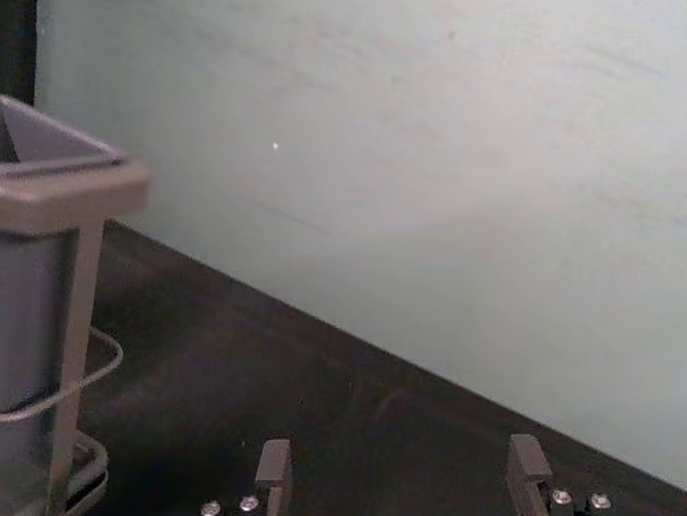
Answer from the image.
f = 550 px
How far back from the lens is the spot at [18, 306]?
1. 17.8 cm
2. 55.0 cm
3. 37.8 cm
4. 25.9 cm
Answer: 1
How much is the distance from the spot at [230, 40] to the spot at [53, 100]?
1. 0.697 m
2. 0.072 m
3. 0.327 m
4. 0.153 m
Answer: 3
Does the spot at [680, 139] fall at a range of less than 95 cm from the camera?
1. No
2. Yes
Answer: 2
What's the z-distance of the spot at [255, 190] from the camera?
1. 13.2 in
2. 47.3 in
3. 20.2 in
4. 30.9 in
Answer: 4
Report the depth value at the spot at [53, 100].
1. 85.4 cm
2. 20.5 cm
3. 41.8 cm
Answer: 1
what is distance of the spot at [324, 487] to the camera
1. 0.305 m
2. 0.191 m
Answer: 1
